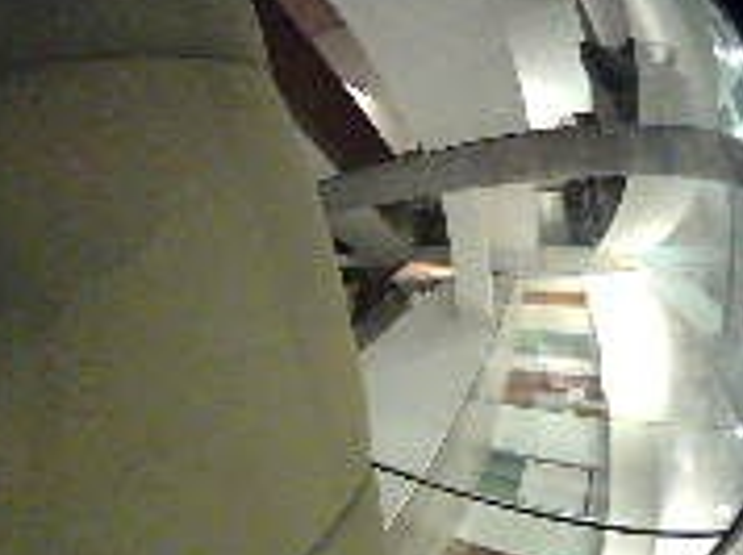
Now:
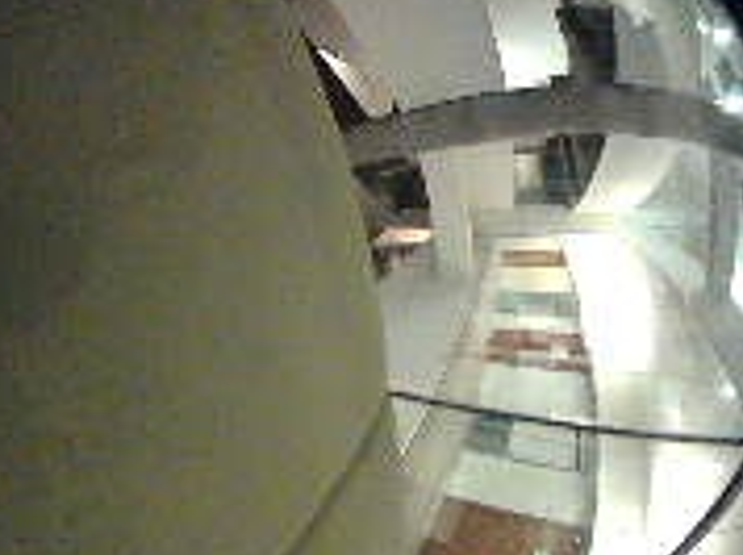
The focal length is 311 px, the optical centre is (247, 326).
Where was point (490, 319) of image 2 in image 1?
[508, 360]
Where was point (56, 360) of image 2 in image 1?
[96, 476]
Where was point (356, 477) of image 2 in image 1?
[334, 538]
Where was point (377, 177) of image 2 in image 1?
[402, 213]
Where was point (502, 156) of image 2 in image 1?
[525, 195]
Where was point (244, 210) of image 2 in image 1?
[236, 352]
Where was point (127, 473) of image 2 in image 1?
[140, 541]
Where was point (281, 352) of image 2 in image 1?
[263, 452]
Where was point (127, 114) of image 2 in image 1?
[142, 295]
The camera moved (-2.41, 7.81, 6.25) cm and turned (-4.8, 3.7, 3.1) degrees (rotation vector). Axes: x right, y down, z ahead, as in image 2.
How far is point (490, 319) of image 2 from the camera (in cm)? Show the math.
Same point in image 1: (508, 360)
Lens distortion: too large to triangulate
Depth by eye ~ 334.9 cm
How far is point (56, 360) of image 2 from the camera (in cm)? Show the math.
Same point in image 1: (96, 476)
Lens distortion: too large to triangulate
Depth by eye ~ 12.8 cm
